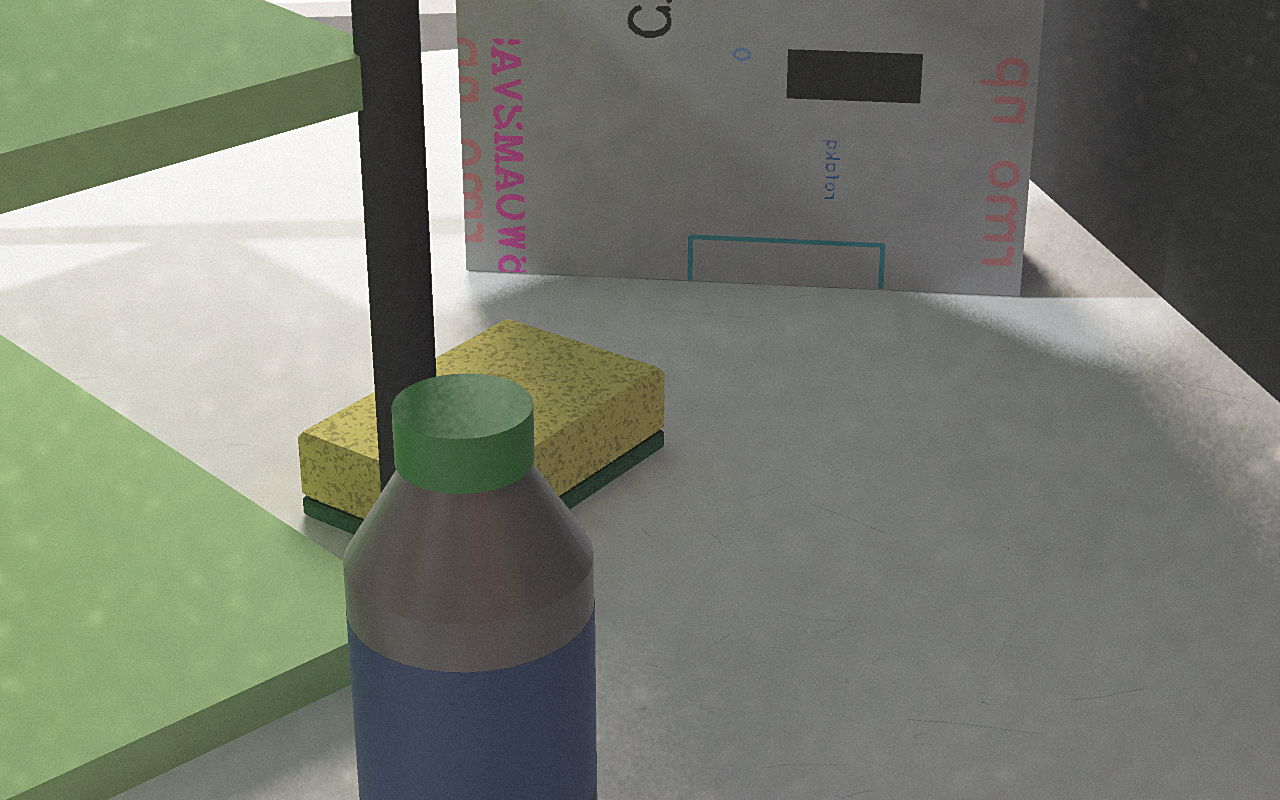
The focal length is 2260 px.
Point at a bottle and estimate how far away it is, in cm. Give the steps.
Location: (471, 610)
Opposite edges: (345, 590), (593, 585)
Size in the image = sqrt((593 - 345)^2 + (590 - 585)^2) = 248 px
Real size ≈ 5.3 cm
Depth = focal length * real size / size in the image = 2260 * 5.3 / 248 = 48.3 cm
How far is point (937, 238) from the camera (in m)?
0.808
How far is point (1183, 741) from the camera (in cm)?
57.7
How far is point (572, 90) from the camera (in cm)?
79.8
